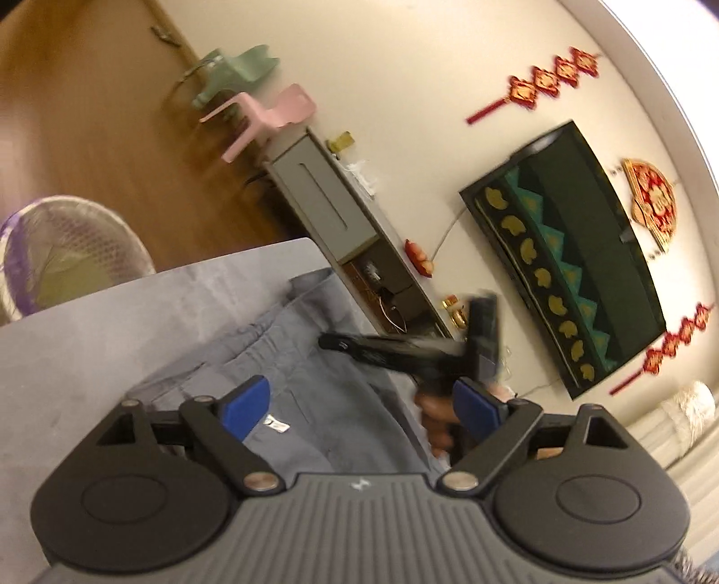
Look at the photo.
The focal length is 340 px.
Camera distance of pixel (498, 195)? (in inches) 61.2
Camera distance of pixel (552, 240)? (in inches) 60.4
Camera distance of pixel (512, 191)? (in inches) 60.3
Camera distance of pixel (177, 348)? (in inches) 8.7
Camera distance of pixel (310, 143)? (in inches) 58.0
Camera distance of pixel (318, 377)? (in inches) 13.8
